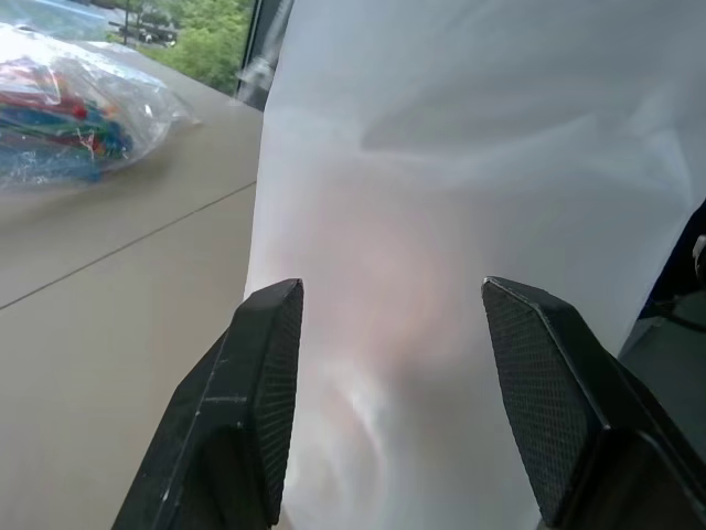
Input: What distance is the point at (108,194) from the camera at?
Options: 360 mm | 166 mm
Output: 360 mm
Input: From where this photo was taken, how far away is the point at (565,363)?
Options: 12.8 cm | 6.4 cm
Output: 6.4 cm
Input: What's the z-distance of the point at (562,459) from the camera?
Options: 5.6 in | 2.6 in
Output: 2.6 in
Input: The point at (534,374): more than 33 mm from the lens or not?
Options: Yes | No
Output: Yes
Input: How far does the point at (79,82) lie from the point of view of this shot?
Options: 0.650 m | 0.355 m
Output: 0.355 m
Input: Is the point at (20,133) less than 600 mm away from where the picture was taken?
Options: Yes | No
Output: Yes
